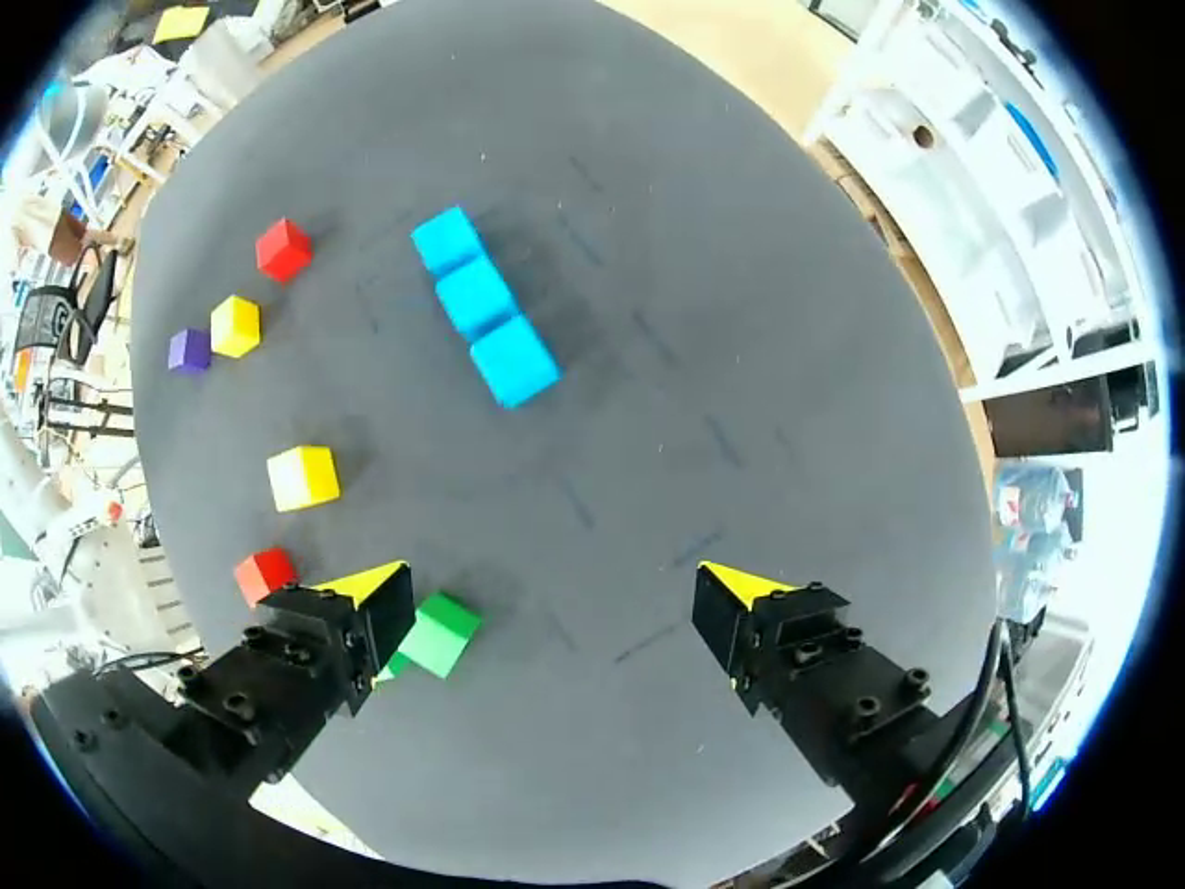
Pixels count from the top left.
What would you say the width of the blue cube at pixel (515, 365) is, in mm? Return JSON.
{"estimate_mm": 30}
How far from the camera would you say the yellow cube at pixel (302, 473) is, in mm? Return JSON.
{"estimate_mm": 175}
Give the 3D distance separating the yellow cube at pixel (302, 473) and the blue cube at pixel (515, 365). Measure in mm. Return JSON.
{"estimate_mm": 130}
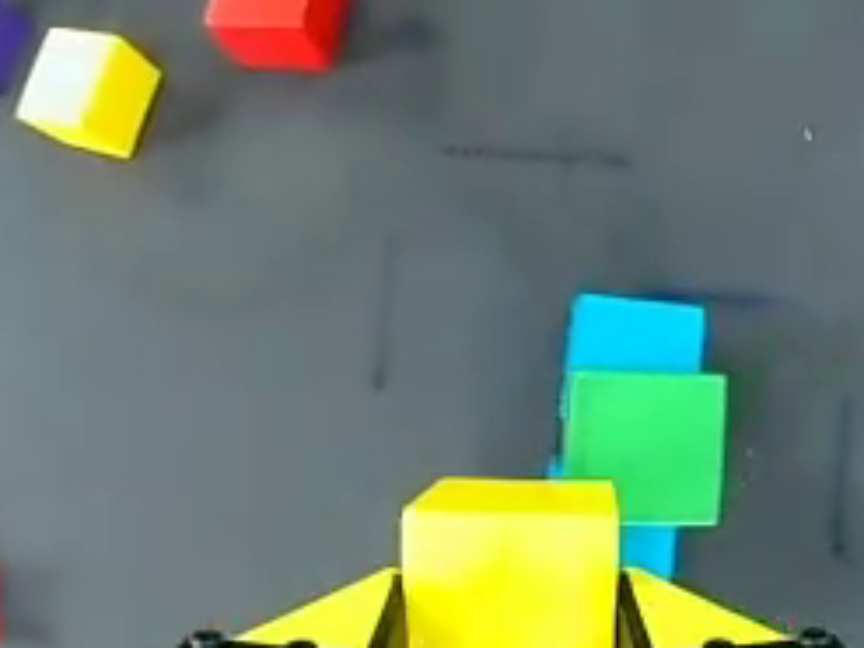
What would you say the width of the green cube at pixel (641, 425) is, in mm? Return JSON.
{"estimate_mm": 30}
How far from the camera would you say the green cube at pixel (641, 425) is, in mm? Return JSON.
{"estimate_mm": 137}
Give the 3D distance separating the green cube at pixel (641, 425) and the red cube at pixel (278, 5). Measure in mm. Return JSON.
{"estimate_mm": 142}
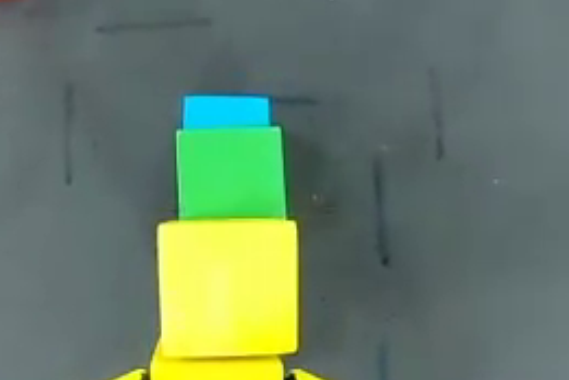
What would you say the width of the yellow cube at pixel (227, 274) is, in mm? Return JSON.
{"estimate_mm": 30}
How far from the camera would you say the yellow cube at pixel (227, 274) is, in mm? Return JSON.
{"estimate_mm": 98}
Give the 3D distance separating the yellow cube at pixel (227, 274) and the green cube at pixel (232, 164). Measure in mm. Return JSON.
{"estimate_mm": 40}
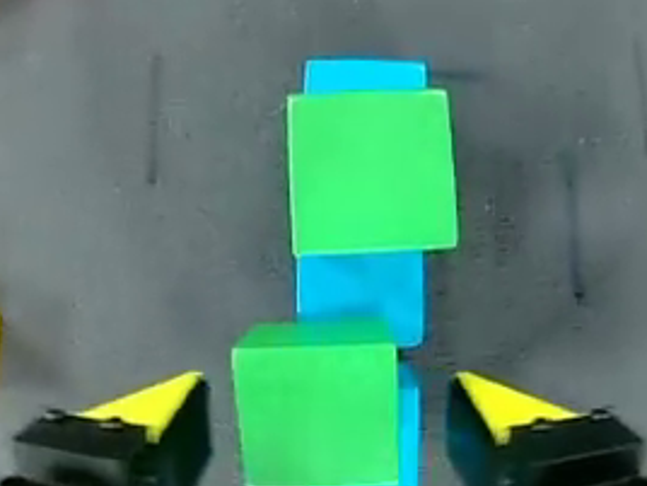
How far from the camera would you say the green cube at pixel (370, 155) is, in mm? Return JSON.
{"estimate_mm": 91}
